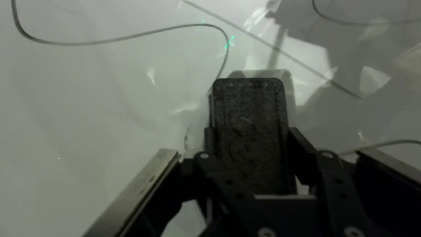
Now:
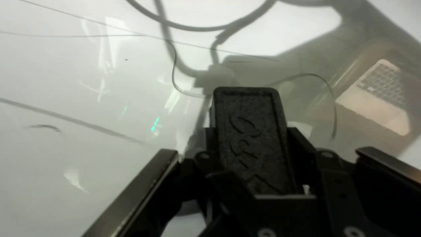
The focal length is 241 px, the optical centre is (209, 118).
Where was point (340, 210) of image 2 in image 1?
on the gripper
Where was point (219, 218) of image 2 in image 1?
on the gripper
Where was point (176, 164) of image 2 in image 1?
on the gripper
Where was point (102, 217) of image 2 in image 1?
on the gripper
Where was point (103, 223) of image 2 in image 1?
on the gripper
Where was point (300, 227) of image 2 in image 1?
on the gripper
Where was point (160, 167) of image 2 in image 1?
on the gripper
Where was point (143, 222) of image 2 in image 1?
on the gripper
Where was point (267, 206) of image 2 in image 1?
on the gripper
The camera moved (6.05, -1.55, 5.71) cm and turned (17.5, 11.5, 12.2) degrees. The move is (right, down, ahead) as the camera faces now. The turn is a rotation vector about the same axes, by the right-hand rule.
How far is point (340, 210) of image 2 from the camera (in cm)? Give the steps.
Same point in image 1: it moves with the camera, so can't triangulate
Depth ≈ 7.9 cm
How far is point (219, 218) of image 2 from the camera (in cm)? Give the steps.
Same point in image 1: it moves with the camera, so can't triangulate
Depth ≈ 8.6 cm
